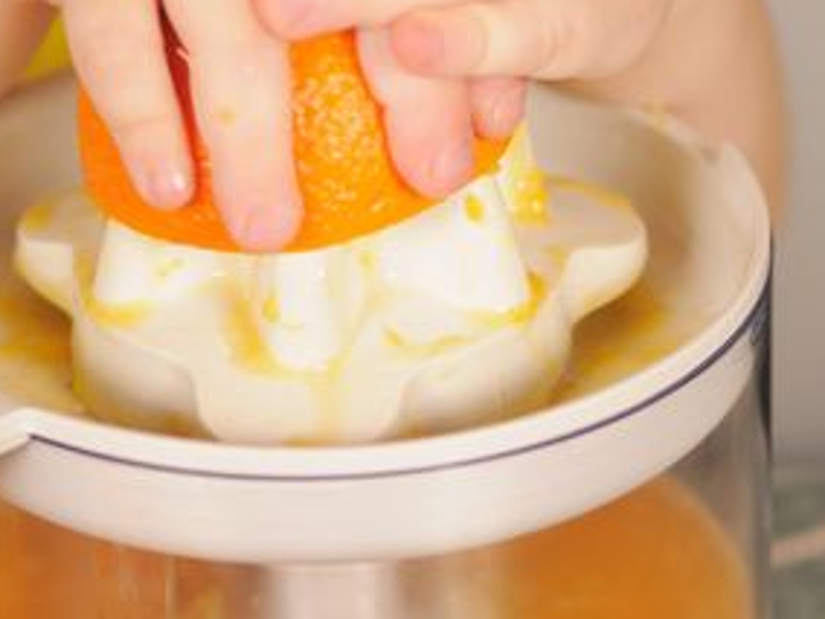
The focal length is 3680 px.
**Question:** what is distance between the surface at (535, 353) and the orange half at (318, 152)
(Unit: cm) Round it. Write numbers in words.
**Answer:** six centimetres

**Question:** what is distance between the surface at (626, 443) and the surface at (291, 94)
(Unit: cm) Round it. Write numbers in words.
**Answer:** eight centimetres

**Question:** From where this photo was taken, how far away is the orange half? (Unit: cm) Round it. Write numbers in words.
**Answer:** sixty-three centimetres

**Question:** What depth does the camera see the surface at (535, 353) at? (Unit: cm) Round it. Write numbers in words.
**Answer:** sixty-six centimetres

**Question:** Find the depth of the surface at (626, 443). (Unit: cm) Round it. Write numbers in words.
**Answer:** sixty-one centimetres

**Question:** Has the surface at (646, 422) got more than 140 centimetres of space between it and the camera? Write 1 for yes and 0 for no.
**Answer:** 0

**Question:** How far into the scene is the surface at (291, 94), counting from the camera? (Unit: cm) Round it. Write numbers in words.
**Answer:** sixty-three centimetres

